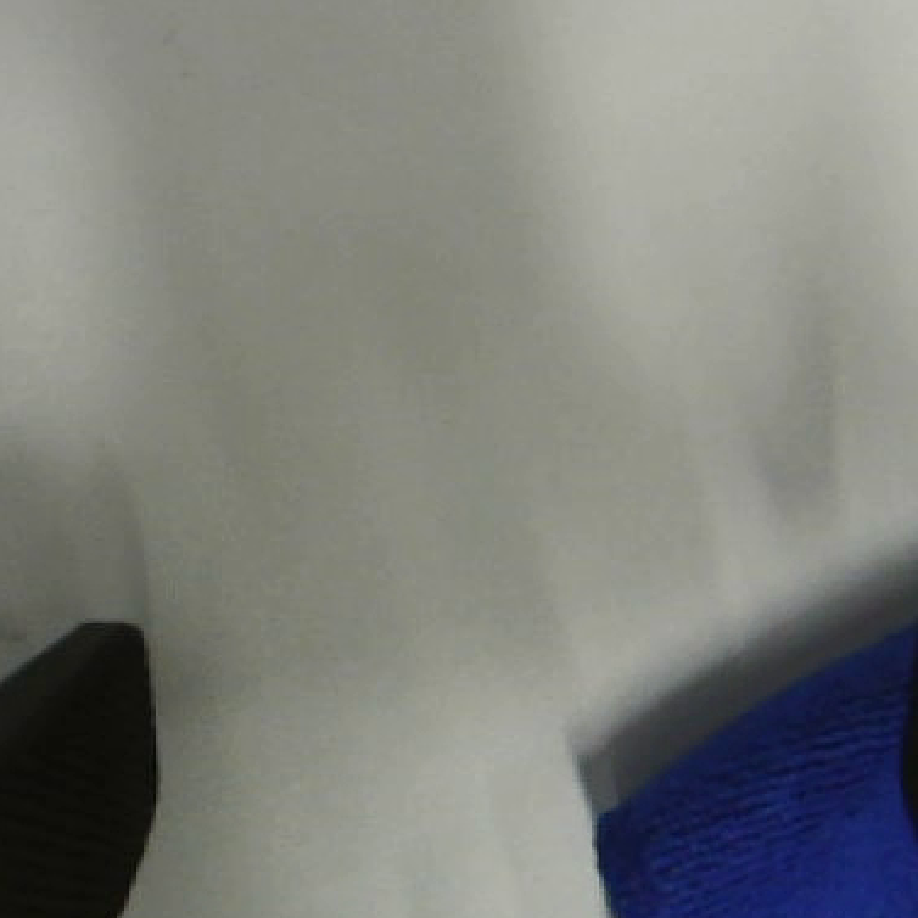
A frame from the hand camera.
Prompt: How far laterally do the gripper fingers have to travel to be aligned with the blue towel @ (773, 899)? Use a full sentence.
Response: The lateral offset of the blue towel @ (773, 899) from the gripper fingertips is 1.2 inches right.

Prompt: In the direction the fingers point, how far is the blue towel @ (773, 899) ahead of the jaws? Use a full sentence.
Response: In the gripper's forward direction, the gap from the tips to the blue towel @ (773, 899) measures 0.6 inches.

